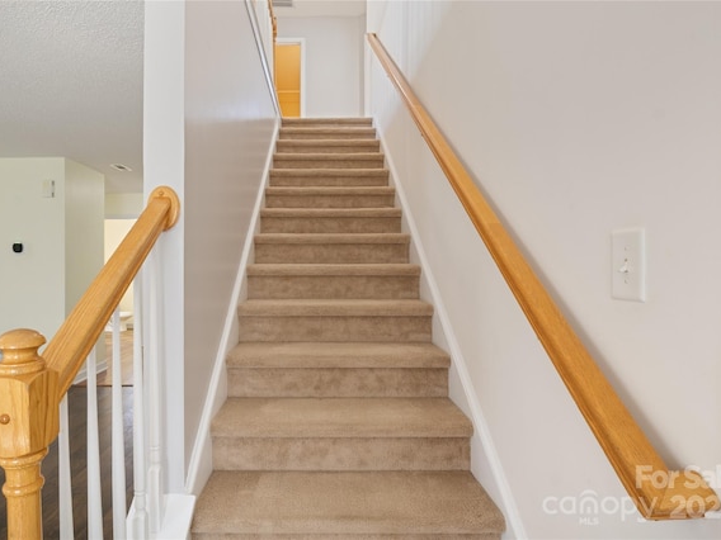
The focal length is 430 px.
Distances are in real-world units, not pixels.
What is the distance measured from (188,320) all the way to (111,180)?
519cm

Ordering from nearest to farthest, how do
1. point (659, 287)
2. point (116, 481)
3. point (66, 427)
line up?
point (659, 287) → point (66, 427) → point (116, 481)

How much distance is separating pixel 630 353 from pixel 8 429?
3.30 ft

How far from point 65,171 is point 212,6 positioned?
3.71 metres

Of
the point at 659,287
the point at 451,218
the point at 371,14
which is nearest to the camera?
the point at 659,287

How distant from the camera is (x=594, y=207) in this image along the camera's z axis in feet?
2.77

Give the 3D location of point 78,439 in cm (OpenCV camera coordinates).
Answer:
(-187, 112, 282)

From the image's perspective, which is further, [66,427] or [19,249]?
[19,249]

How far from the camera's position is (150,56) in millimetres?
1262

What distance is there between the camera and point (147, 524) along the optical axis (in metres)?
1.10

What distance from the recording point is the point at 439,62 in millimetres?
1923

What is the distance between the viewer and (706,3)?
60 centimetres

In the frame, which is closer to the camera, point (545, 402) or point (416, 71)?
point (545, 402)

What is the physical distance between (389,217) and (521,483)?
1.80 meters

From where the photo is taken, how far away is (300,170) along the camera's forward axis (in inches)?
123

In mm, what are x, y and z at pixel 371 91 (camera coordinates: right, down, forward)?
(113, -1862, 4437)

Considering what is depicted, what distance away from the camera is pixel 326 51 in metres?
6.05

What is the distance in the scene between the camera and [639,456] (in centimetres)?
65

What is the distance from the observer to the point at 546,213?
40.0 inches

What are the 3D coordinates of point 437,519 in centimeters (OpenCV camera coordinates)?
(22, 72, 123)

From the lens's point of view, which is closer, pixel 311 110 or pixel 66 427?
pixel 66 427

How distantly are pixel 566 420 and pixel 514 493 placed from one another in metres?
0.38

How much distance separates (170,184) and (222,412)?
831 millimetres
